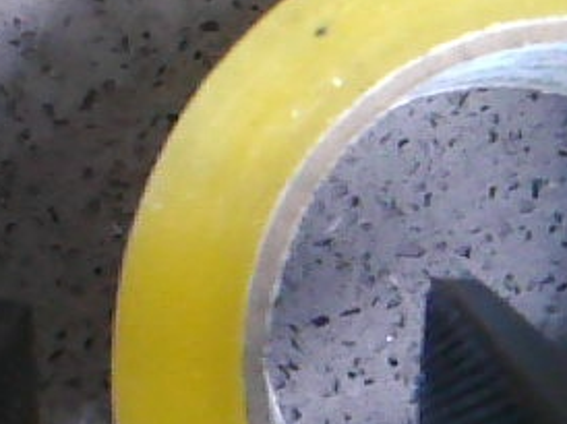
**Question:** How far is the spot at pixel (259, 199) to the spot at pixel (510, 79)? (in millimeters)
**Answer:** It comes to 55 mm.

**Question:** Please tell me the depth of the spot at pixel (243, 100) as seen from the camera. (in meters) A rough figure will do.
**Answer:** About 0.13 m from the camera.

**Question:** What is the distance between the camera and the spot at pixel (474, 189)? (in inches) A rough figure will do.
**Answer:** Estimated at 7 in.

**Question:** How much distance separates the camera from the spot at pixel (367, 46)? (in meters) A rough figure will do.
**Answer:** The camera is 0.13 m from the spot at pixel (367, 46).

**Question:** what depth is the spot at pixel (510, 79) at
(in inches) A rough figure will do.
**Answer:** I'd say 6 in.

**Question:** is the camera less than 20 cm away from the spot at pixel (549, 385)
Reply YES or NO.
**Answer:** YES

